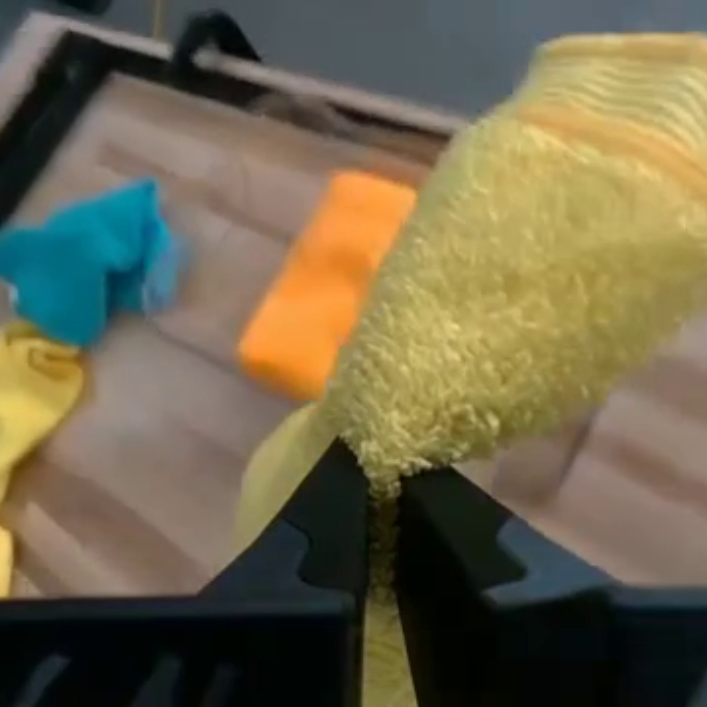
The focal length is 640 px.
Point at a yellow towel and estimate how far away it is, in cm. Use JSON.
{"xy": [603, 195], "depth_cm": 9.9}
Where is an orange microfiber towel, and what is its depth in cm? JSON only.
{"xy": [301, 323], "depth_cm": 39.5}
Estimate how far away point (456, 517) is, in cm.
7.4
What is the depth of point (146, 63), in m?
0.613
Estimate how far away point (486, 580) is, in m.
0.060
